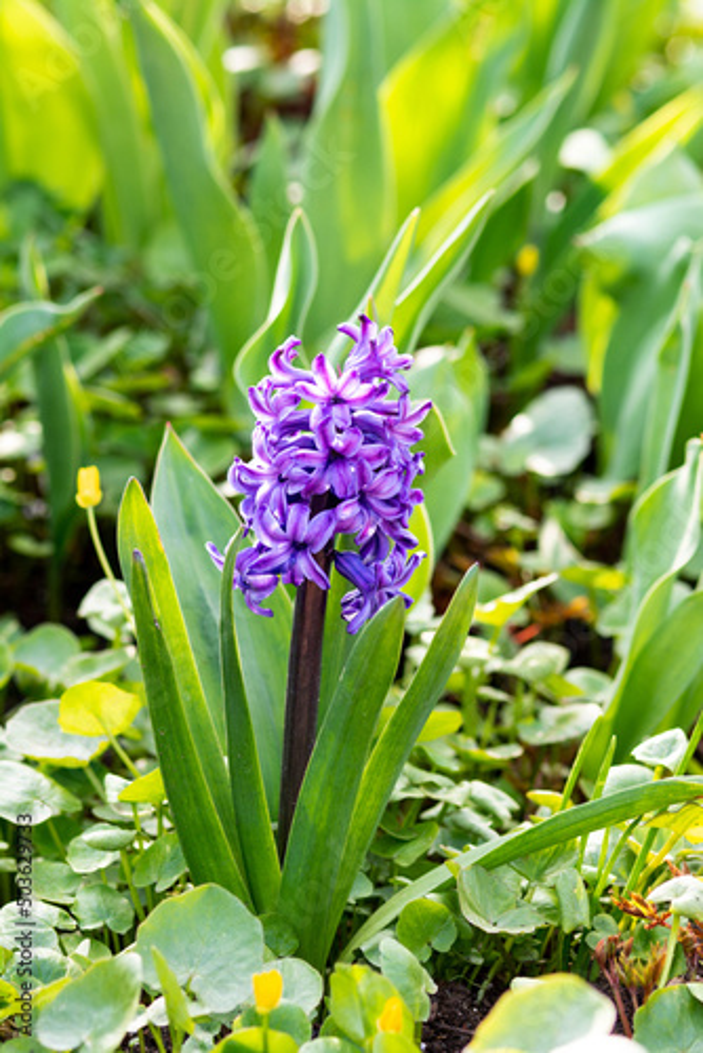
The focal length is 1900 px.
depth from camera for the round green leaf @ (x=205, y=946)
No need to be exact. ~25 inches
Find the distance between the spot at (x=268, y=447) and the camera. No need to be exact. ~24 inches
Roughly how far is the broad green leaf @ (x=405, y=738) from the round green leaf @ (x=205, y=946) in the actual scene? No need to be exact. ~4 inches
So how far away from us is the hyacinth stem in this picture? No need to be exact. ~26 inches
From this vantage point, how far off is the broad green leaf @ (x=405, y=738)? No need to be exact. ~26 inches
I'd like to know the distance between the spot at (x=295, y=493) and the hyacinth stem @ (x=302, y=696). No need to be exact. ~4 inches
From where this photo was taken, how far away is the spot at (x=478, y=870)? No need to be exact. ~26 inches
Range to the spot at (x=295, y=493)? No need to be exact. ~24 inches
